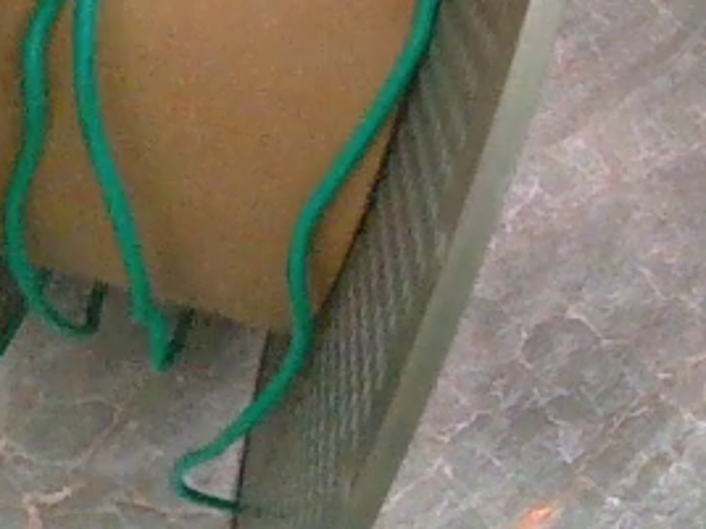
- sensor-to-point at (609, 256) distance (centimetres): 30.2
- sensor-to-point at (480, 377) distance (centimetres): 29.0
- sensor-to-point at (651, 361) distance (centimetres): 30.0
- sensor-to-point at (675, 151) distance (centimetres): 31.1
